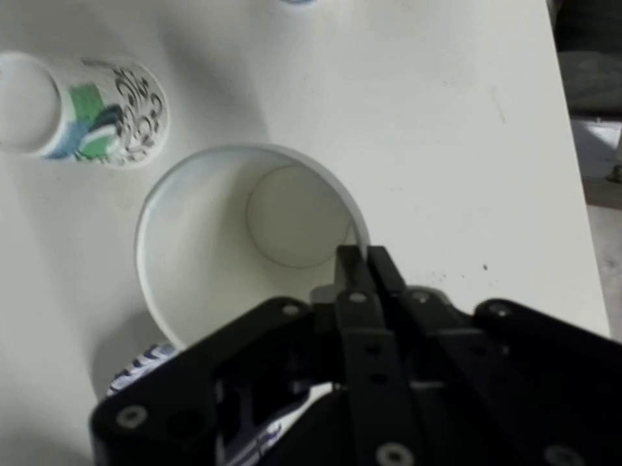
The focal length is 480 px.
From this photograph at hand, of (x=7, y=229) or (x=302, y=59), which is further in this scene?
(x=7, y=229)

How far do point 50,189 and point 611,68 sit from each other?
651 millimetres

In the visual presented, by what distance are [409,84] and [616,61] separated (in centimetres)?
42.6

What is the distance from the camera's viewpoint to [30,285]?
16.26 inches

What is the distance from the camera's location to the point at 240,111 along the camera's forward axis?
0.36 meters

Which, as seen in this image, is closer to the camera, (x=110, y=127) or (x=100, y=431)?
(x=100, y=431)

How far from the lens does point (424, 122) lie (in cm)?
34.7

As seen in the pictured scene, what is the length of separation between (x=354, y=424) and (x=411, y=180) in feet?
0.97

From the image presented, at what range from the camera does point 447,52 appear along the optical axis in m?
0.34

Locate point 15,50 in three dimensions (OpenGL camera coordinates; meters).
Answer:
(-0.242, 0.150, -0.372)

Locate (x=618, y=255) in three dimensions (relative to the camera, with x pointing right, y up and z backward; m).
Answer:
(0.727, -0.055, -1.193)

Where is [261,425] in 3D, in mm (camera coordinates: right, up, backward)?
(-12, -46, -112)

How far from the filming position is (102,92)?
0.957 ft

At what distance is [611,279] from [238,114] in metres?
1.16

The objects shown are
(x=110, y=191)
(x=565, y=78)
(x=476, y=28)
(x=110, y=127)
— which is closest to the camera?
(x=110, y=127)

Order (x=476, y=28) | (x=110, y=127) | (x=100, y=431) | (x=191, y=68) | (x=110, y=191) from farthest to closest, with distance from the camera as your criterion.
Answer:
(x=110, y=191) > (x=191, y=68) > (x=476, y=28) > (x=110, y=127) > (x=100, y=431)

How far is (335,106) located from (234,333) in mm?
271

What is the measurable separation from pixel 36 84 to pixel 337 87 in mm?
197

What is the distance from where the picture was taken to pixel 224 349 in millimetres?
103

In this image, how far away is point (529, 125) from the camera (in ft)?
1.12

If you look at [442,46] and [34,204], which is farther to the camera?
[34,204]

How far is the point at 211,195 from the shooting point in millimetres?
226

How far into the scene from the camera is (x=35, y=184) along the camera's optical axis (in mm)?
393
